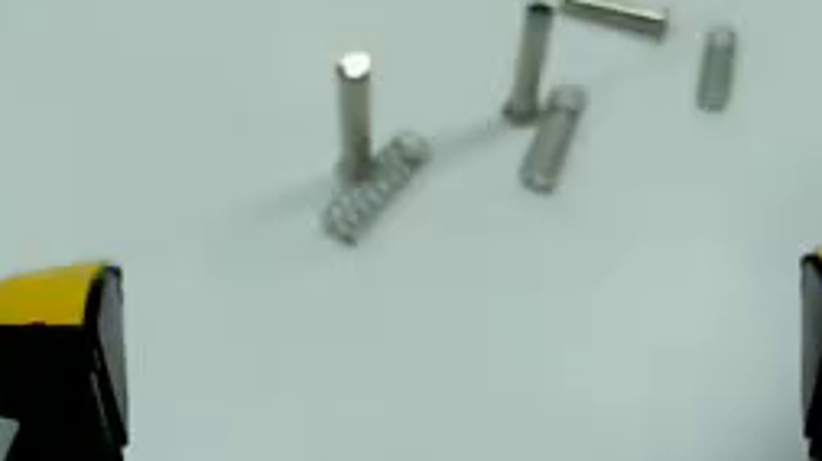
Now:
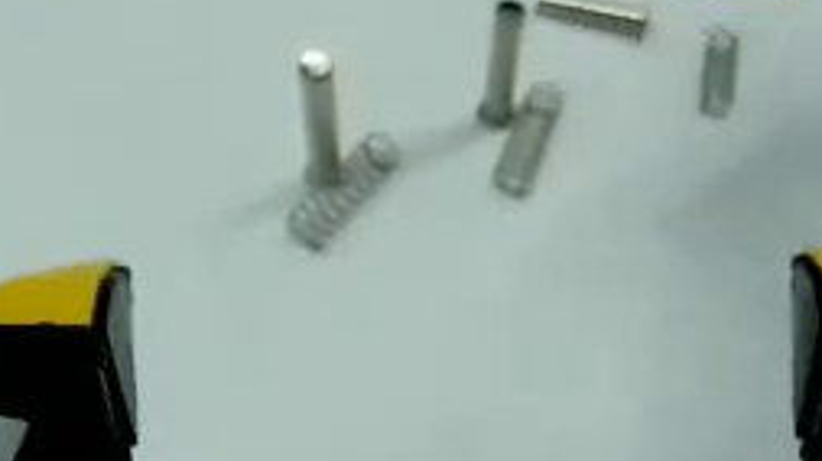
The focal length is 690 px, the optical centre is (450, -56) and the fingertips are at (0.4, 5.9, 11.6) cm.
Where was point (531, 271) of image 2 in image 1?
[552, 265]
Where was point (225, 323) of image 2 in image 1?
[258, 315]
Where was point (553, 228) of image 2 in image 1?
[576, 224]
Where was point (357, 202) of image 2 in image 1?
[388, 197]
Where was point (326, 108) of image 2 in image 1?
[360, 106]
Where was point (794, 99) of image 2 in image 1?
[805, 97]
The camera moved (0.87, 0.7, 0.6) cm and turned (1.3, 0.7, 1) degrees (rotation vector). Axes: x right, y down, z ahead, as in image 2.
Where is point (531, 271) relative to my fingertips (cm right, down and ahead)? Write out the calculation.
Match in image 1: (552, 265)
Lens distortion: too large to triangulate
Depth ~ 22.3 cm
Right of the camera ~ 2.8 cm
Down from the camera ~ 11.5 cm
From the fingertips = (right, down, depth) - fingertips = (2.8, 11.5, 22.3) - (0.4, 5.9, 11.6) = (2.4, 5.6, 10.7) cm
Between the fingers? no
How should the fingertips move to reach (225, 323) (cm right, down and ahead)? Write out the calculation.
Match in image 1: (258, 315)
Lens distortion: too large to triangulate
Depth ~ 19.5 cm
Right of the camera ~ -7.5 cm
Down from the camera ~ 12.6 cm
From the fingertips = (right, down, depth) - fingertips = (-7.5, 12.6, 19.5) - (0.4, 5.9, 11.6) = (-7.9, 6.7, 7.9) cm
Between the fingers? no
